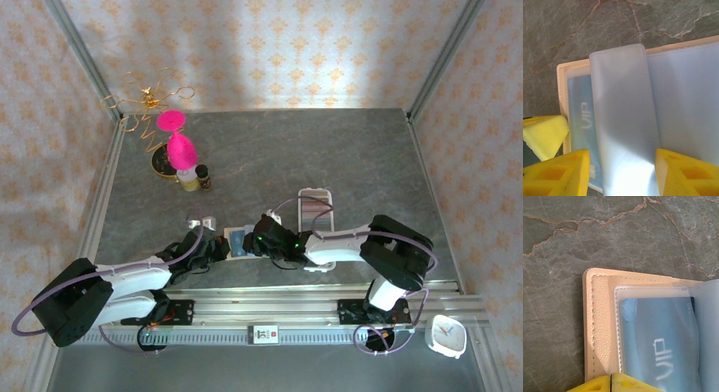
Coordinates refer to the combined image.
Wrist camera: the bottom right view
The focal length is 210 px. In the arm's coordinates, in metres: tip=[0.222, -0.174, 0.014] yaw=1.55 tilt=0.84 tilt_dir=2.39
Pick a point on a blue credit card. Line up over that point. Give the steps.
Blue credit card: pixel (662, 339)
Going straight down, the gripper lands at: (607, 382)
Offset right in the picture ≈ 0.029 m
Offset up in the picture ≈ 0.021 m
Picture right, in the arm's axes = (cos(yaw), sin(yaw)) = (cos(1.55), sin(1.55)) = (0.021, 1.000)
Picture up, in the arm's axes = (-sin(yaw), cos(yaw)) = (-1.000, 0.021)
Move = offset right × picture right + offset up × picture up = 0.029 × (0.021, 1.000) + 0.021 × (-1.000, 0.021) = (-0.020, 0.029) m
Target = tip + move = (0.222, -0.174) + (-0.020, 0.029) = (0.202, -0.145) m
Distance to move = √((-0.020)² + 0.029²) = 0.035 m
Lined up before moving (within 0.02 m)? 0.035 ≥ 0.02, so no
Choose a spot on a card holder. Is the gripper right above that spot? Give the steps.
Card holder: pixel (601, 323)
Going straight down, the gripper lands at: (607, 382)
Offset right in the picture ≈ -0.008 m
Offset up in the picture ≈ 0.028 m
Picture right, in the arm's axes = (cos(yaw), sin(yaw)) = (cos(1.55), sin(1.55)) = (0.021, 1.000)
Picture up, in the arm's axes = (-sin(yaw), cos(yaw)) = (-1.000, 0.021)
Move = offset right × picture right + offset up × picture up = -0.008 × (0.021, 1.000) + 0.028 × (-1.000, 0.021) = (-0.028, -0.007) m
Target = tip + move = (0.222, -0.174) + (-0.028, -0.007) = (0.194, -0.181) m
Distance to move = √((-0.028)² + (-0.007)²) = 0.029 m
Lined up (within 0.02 m)? 0.029 ≥ 0.02, so no
